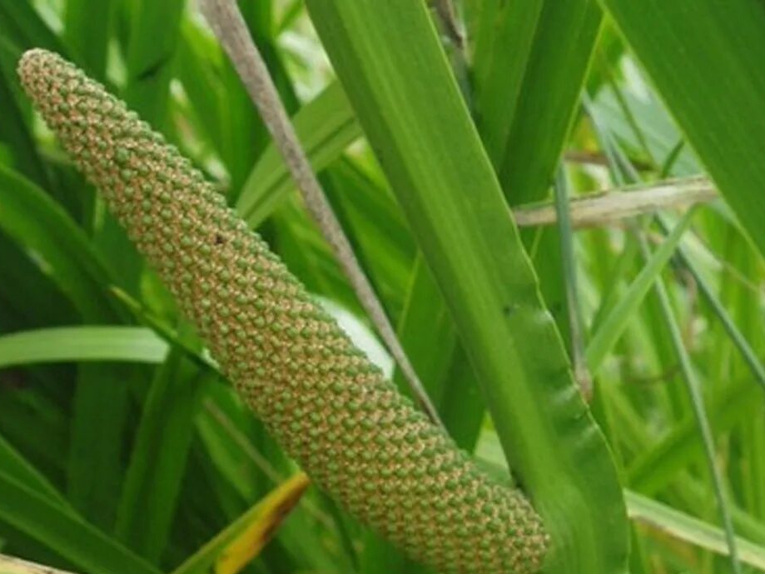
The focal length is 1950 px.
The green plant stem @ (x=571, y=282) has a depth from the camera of thirty-three centimetres.
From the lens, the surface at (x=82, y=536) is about thirty-five centimetres away.
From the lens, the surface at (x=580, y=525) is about twenty-nine centimetres away.
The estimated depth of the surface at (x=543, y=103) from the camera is thirty-two centimetres.
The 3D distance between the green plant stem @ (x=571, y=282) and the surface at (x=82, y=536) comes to ten centimetres.
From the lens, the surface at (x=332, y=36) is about twenty-six centimetres away.
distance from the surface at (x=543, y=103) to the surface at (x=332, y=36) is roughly seven centimetres
